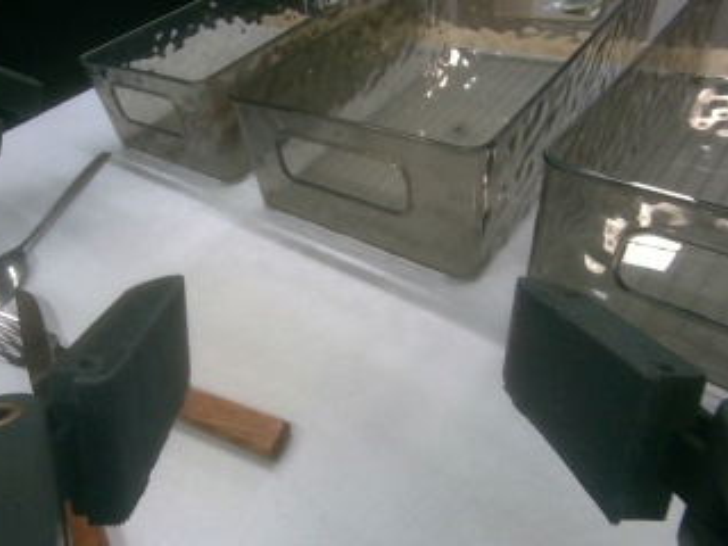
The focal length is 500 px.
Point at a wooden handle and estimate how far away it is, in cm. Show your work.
Pixel: (237, 424)
Edge pixels: (229, 440), (241, 405)
Apparent span = √((241 - 229)² + (440 - 405)²) = 37 px
Actual span ≈ 1.4 cm
Distance = focal length × actual span / apparent span = 500 × 1.4 / 37 = 18.9 cm
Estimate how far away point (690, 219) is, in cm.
15.3
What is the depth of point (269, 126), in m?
0.27
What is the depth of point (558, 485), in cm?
17.3
